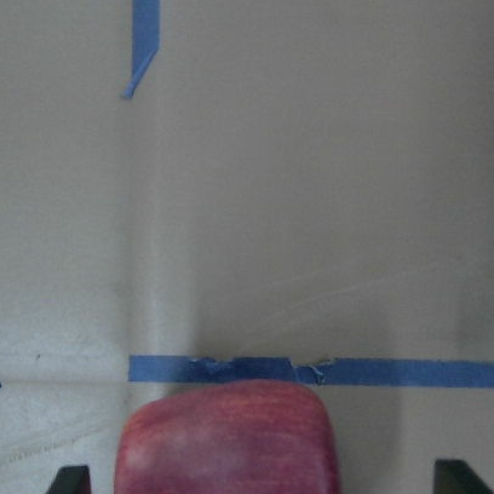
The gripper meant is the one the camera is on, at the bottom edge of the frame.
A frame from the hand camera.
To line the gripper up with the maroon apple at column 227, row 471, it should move 0.4 inches to the left and 0.2 inches up.
